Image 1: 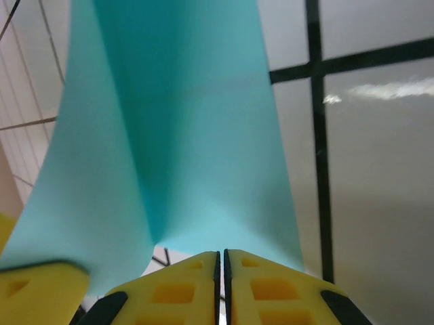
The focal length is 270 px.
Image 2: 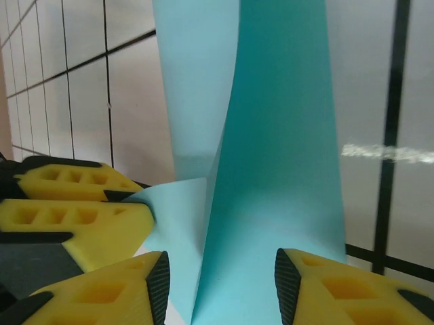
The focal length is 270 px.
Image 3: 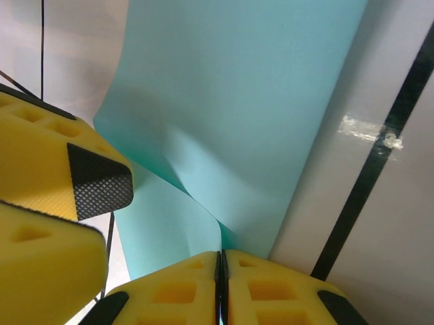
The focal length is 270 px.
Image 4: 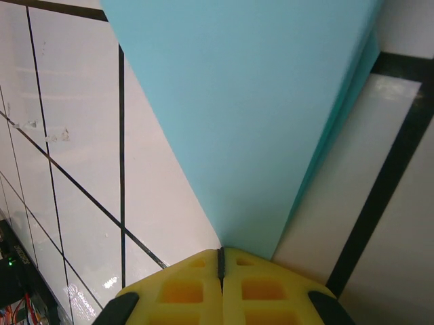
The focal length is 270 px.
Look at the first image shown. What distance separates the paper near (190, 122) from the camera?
approximately 11.2 cm
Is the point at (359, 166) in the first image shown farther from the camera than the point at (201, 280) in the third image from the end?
no
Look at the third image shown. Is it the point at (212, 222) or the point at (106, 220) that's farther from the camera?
the point at (106, 220)
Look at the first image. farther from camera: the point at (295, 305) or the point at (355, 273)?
the point at (355, 273)
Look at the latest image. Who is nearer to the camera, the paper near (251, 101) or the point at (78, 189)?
the paper near (251, 101)
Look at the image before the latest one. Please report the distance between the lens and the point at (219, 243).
approximately 9.4 cm
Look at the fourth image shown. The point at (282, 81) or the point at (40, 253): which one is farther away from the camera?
the point at (40, 253)
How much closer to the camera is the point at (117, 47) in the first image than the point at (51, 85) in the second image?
19.0 cm
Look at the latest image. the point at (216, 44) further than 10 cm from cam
no
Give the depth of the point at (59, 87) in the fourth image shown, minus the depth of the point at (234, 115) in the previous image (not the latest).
6.8 cm
